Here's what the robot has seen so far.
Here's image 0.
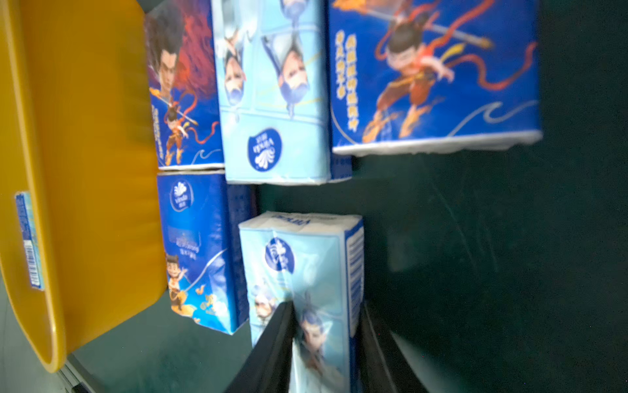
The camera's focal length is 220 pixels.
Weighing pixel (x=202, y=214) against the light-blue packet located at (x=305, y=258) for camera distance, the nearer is the light-blue packet located at (x=305, y=258).
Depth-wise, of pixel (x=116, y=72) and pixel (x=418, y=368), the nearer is pixel (x=418, y=368).
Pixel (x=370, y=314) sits 9 cm from the camera.
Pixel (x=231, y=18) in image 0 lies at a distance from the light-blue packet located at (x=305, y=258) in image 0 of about 9 cm.
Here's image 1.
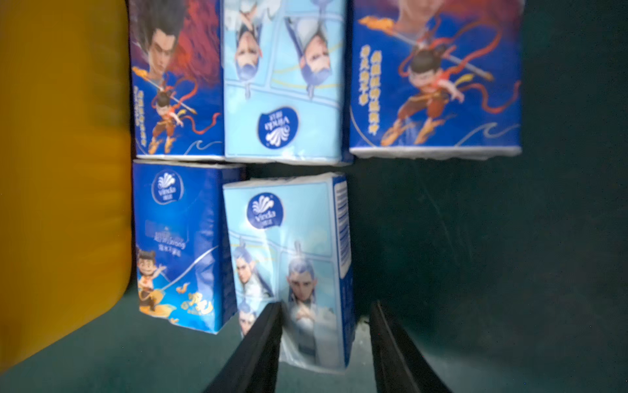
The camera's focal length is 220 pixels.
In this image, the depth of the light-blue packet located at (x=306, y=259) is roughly 9 cm.
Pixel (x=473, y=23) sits 6 cm from the camera.
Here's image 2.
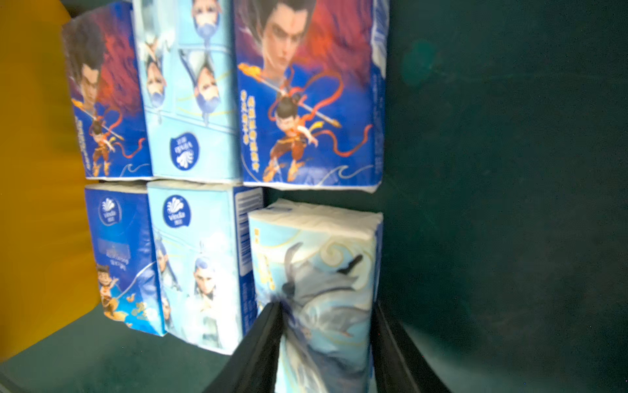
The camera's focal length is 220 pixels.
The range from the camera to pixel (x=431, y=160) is 9 cm.
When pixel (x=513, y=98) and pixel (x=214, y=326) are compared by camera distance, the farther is pixel (x=214, y=326).
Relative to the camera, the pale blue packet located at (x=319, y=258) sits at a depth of 8 cm.
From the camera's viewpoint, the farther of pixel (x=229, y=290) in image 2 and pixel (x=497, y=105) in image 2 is pixel (x=229, y=290) in image 2.
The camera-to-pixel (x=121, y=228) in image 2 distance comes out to 12 cm.
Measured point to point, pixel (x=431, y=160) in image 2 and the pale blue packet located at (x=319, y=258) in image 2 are 6 cm apart.
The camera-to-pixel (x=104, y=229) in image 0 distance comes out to 13 cm.
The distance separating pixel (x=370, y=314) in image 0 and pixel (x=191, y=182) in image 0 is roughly 10 cm.
